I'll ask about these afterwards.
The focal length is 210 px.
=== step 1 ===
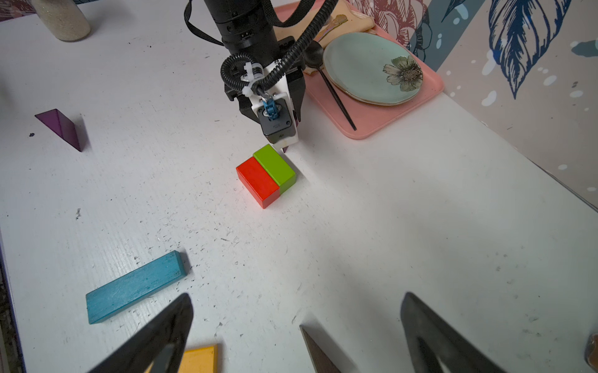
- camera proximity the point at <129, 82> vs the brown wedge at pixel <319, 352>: brown wedge at pixel <319, 352>
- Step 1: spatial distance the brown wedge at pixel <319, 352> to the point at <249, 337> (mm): 77
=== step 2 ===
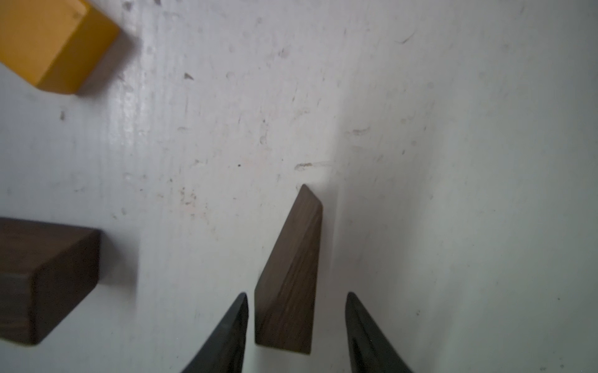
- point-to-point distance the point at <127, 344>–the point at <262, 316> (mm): 77
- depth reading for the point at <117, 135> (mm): 83
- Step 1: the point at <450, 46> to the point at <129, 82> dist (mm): 610
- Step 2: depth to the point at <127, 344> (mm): 104
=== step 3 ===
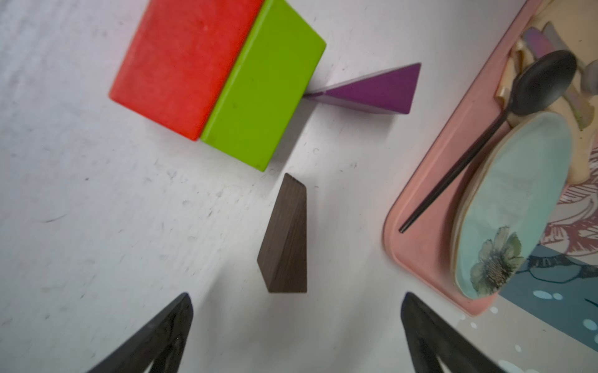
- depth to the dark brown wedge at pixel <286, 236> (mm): 112
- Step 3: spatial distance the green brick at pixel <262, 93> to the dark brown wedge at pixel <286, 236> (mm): 67
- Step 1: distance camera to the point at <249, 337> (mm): 227
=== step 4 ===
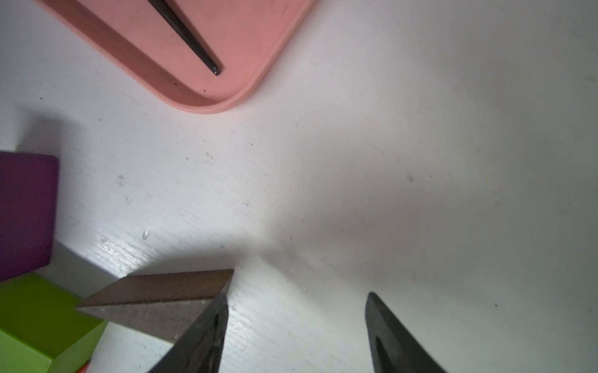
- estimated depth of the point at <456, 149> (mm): 121
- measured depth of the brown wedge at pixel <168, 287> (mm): 107
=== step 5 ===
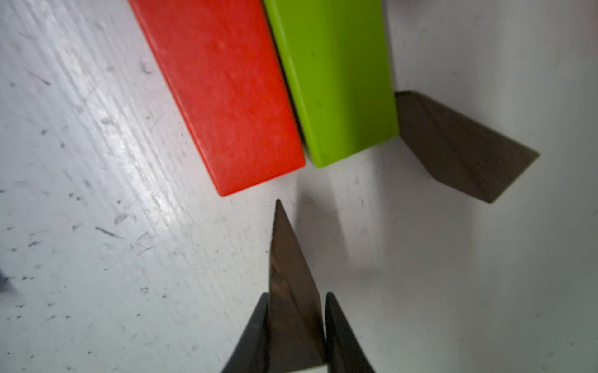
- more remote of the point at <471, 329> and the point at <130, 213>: point at <471, 329>
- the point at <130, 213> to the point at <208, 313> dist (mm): 64
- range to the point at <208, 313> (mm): 115
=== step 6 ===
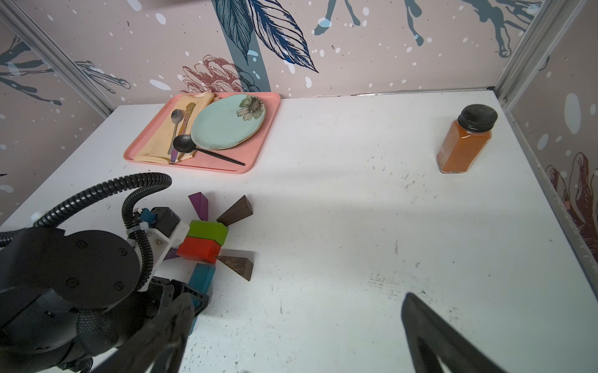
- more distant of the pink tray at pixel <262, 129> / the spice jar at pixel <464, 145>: pink tray
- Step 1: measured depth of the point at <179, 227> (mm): 269
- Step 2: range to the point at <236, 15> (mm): 81
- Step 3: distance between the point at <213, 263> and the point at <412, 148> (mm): 168
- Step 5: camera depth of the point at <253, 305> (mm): 118
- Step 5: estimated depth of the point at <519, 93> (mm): 105
